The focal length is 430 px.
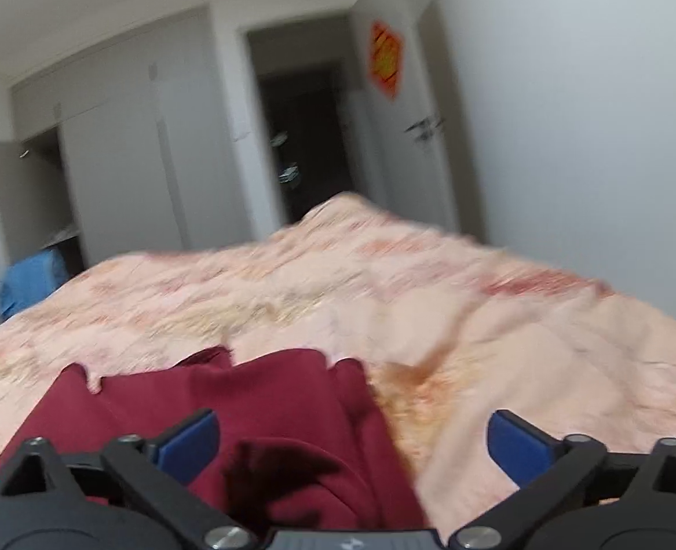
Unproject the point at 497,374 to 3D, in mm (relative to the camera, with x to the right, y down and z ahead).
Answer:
(107, 65, 268)

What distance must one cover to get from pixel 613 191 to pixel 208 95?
2.589 metres

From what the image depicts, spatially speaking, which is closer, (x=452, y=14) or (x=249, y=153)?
(x=452, y=14)

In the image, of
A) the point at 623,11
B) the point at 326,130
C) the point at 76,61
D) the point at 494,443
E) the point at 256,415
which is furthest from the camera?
the point at 326,130

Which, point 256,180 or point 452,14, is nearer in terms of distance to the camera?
point 452,14

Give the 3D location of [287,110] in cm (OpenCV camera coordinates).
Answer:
(-54.2, -175.8, 433.1)

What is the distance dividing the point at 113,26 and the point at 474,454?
361.9cm

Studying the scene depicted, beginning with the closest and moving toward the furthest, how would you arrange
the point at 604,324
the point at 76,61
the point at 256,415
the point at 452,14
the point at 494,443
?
1. the point at 494,443
2. the point at 256,415
3. the point at 604,324
4. the point at 452,14
5. the point at 76,61

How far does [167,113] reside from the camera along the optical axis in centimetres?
275.2

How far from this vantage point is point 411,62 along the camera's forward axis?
214.2 centimetres

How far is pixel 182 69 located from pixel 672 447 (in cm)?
329.1

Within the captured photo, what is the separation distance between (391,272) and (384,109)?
2.394 meters

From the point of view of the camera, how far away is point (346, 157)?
14.770 ft

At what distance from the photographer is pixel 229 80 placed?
9.085 ft

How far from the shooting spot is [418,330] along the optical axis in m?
0.381

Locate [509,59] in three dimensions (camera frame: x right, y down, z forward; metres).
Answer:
(0.822, -1.073, 1.788)

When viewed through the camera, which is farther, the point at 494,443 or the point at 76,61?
the point at 76,61

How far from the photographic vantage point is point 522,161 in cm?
197.5

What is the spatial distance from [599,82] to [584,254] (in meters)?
0.757

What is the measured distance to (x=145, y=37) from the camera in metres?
2.632

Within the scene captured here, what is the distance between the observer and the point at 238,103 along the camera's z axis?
110.58 inches

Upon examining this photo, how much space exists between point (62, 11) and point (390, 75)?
99.79 inches

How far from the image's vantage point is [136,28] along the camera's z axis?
260.7cm
